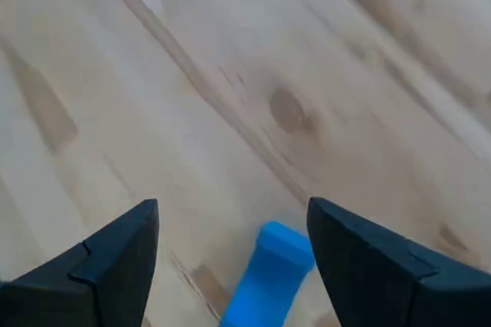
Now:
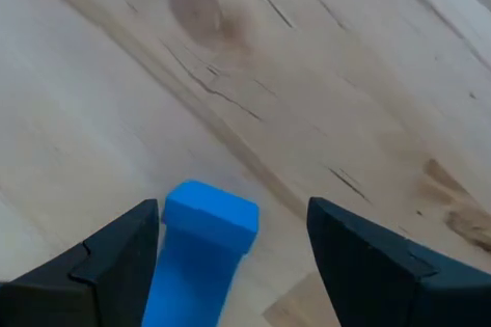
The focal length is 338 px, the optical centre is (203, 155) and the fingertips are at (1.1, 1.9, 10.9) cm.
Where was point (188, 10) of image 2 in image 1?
[281, 111]
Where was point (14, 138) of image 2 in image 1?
[154, 177]
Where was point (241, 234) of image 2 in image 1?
[304, 256]
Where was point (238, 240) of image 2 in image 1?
[303, 263]
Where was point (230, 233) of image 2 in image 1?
[298, 257]
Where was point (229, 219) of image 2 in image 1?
[295, 245]
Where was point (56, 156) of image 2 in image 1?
[180, 193]
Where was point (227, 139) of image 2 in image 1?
[299, 196]
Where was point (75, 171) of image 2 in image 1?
[192, 205]
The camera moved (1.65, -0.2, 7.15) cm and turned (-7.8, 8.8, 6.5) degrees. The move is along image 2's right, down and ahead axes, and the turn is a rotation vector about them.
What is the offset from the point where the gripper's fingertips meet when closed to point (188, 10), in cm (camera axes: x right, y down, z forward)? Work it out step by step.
In image 1: (281, 111)
Lens distortion: small
Corrected for the turn = (281, 111) rotated by (7.8, -8.8, -6.5) degrees = (221, 59)
Parallax in y = 59 - 10 = 49 px
Pixels from centre = 59 - 155 = -96 px
Depth = (focal length × move down - pixels from centre × move ahead) / parallax = (338 × (-0.2) - (-96) × 7.15) / 49 = (-67.6 - (-686.4)) / 49 = 618.8 / 49 = 12.6 cm
Right of the camera = (x - centre x) × depth / focal length = (188 - 203) × 12.6 / 338 = -0.6 cm
Down from the camera = (y - centre y) × depth / focal length = (10 - 155) × 12.6 / 338 = -5.4 cm
Offset = (right, down, depth) - fingertips = (-0.6, -5.4, 12.6) - (1.1, 1.9, 10.9) = (-1.7, -7.3, 1.7) cm
Between the fingers? no
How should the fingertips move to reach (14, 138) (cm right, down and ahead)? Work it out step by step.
In image 1: (154, 177)
Lens distortion: small
Corrected for the turn = (154, 177) rotated by (7.8, -8.8, -6.5) degrees = (100, 140)
Parallax in x = 100 - 14 = 86 px
Pixels from centre = 100 - 203 = -103 px
Depth = (focal length × move right - pixels from centre × move ahead) / parallax = (338 × 1.65 - (-103) × 7.15) / 86 = (557.7 - (-736.45)) / 86 = 1294.15 / 86 = 15.0 cm
Right of the camera = (x - centre x) × depth / focal length = (14 - 203) × 15.0 / 338 = -8.4 cm
Down from the camera = (y - centre y) × depth / focal length = (138 - 155) × 15.0 / 338 = -0.8 cm
Offset = (right, down, depth) - fingertips = (-8.4, -0.8, 15.0) - (1.1, 1.9, 10.9) = (-9.5, -2.7, 4.1) cm
Between the fingers? no
